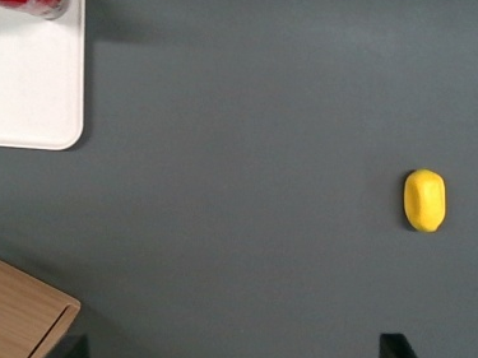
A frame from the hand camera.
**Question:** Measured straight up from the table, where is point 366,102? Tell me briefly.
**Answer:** Measured up from the table, point 366,102 is at 0mm.

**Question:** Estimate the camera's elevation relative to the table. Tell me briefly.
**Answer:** The lens's height over the table is 623mm.

